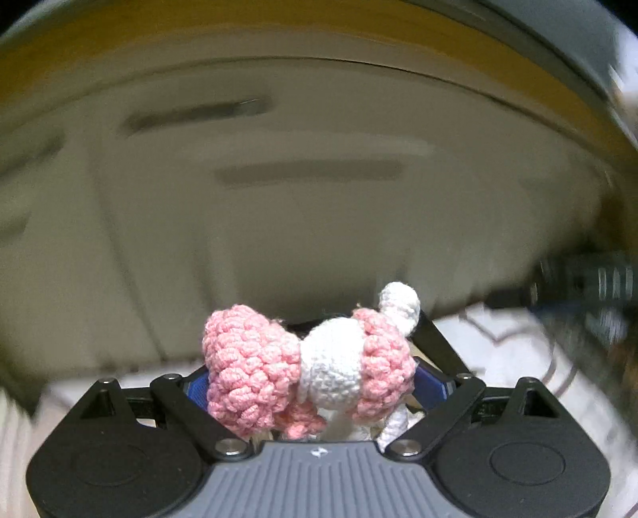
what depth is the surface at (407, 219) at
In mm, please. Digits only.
283
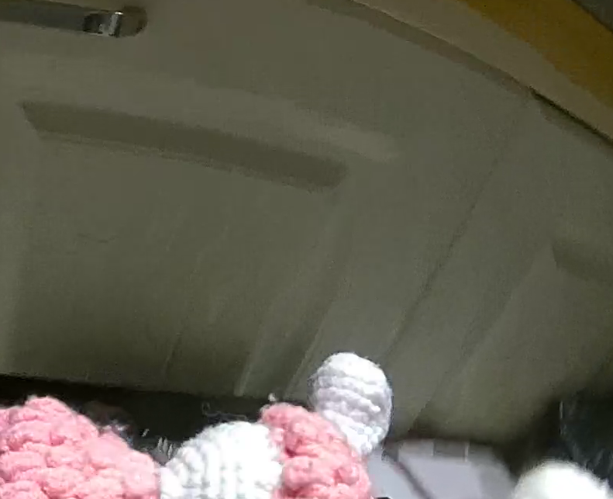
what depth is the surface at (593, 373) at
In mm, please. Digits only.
485
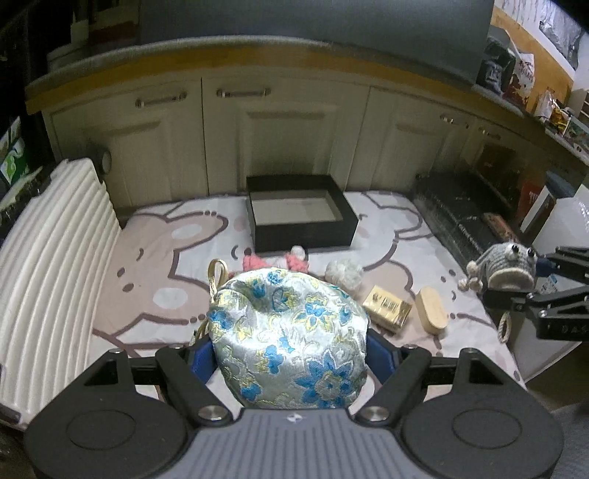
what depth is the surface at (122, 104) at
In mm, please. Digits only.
395
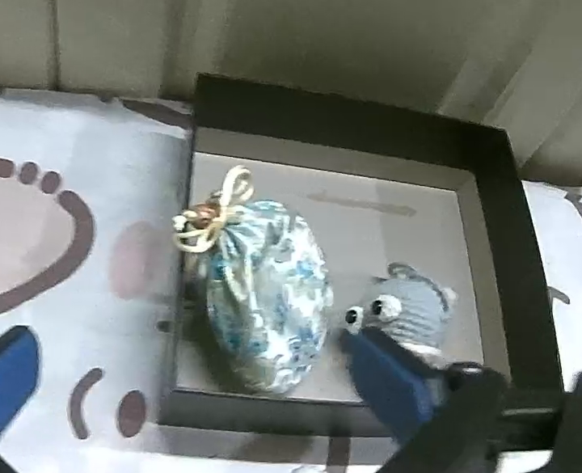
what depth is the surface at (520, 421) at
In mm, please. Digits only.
89
